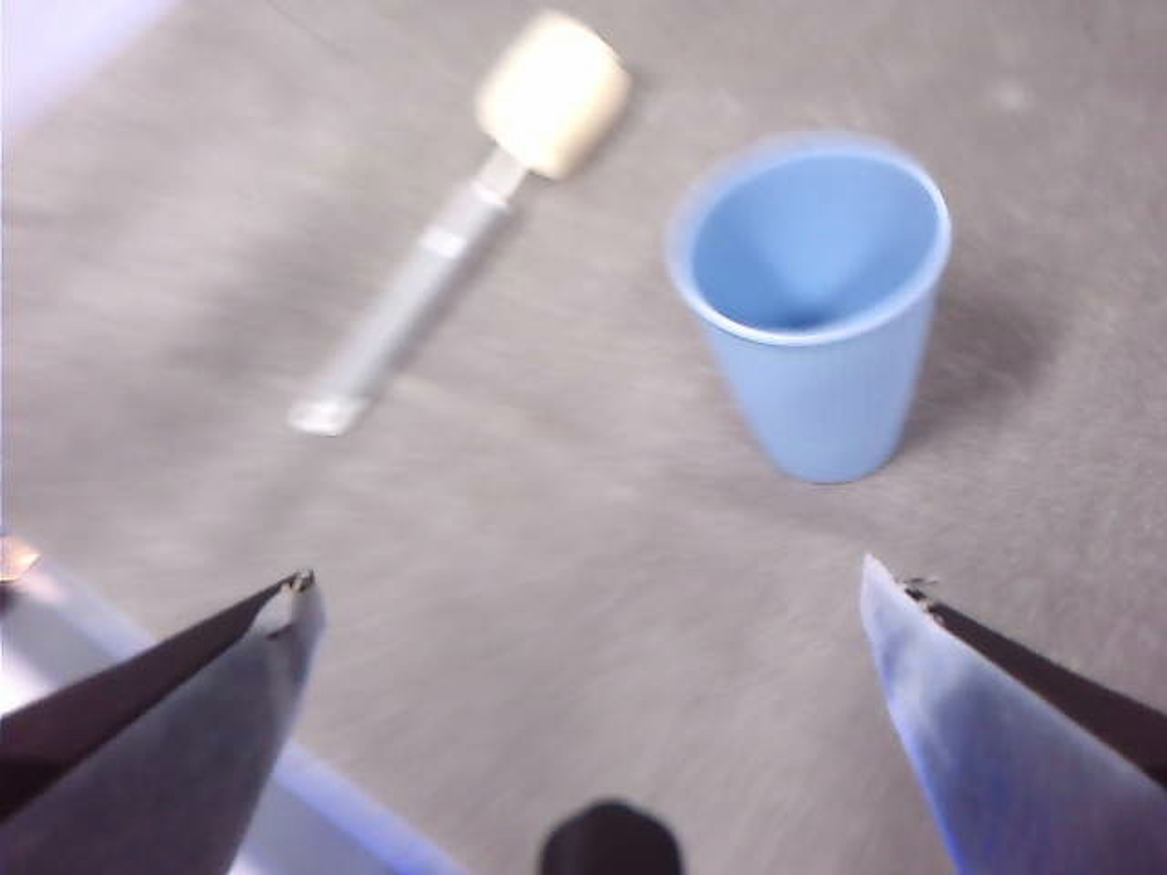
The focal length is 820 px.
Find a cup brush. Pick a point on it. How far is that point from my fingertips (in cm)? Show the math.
Where the fingertips would meet: pixel (597, 593), depth ≈ 13.4 cm
Cup brush: pixel (478, 199), depth ≈ 47.3 cm
Ahead = object depth - fingertip depth = 47.3 - 13.4 = 33.9 cm
Right of the fingertips ≈ -6.9 cm
Down from the fingertips ≈ -16.1 cm
Straight-line distance = √(ahead² + right² + down²) = √(33.9² + (-6.9)² + (-16.1)²) = 38.2 cm
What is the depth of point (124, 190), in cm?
60.3
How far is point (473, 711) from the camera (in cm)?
31.9
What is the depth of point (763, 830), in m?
0.27
